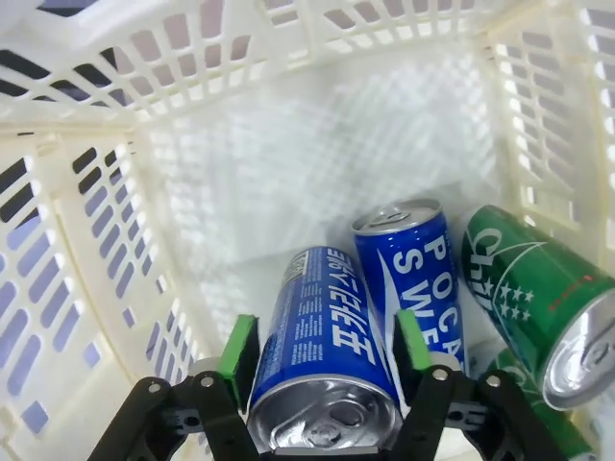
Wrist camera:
The basket at (87, 250) — depth? [cm] No need to be exact. Don't use digits.
Answer: fourteen centimetres
Hey, which is nearer the camera, the green can at (532, 288) or the spot at pixel (594, 324)?
Answer: the spot at pixel (594, 324)
Who's farther from the camera here, the spot at pixel (135, 29) or the blue can at (323, 327)?
Answer: the blue can at (323, 327)
What's the camera depth reading for the spot at pixel (603, 244)? [cm] No need to be exact. Don't use digits.
Answer: eleven centimetres
I want the depth gap: how far behind the spot at pixel (49, 122) is the spot at pixel (269, 238)? [cm] No need to be exact. Don't use digits.
Answer: ten centimetres
